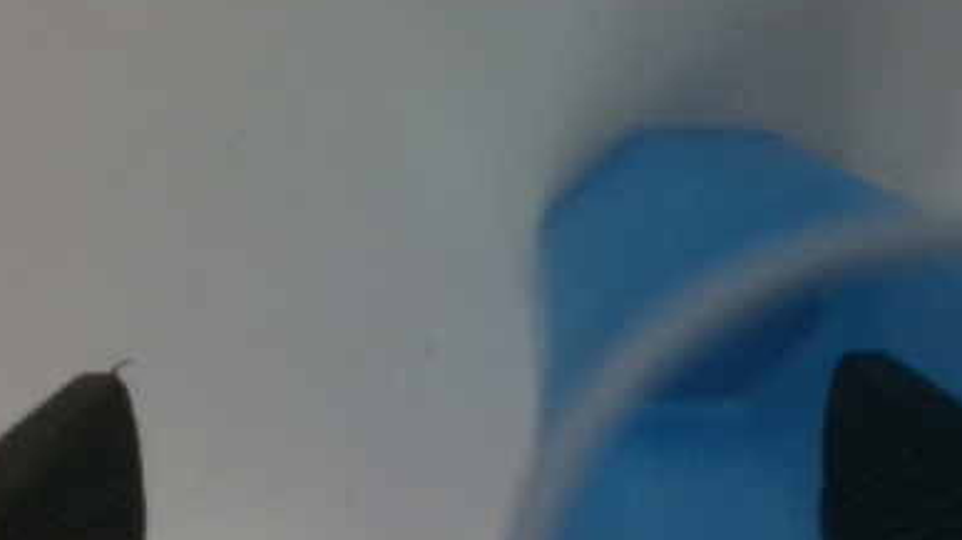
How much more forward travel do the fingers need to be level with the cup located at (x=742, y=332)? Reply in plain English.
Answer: Depth-wise, along the approach, the cup located at (x=742, y=332) lies in front of the fingers by 0.056 meters.
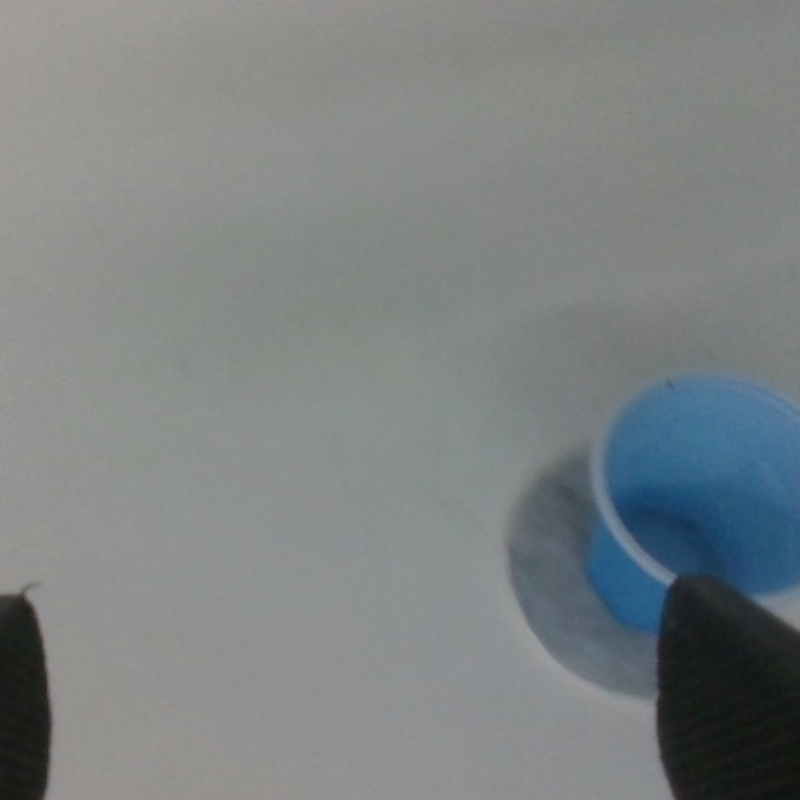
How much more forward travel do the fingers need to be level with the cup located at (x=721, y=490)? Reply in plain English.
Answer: Depth-wise, along the approach, the cup located at (x=721, y=490) lies in front of the fingers by 0.190 meters.
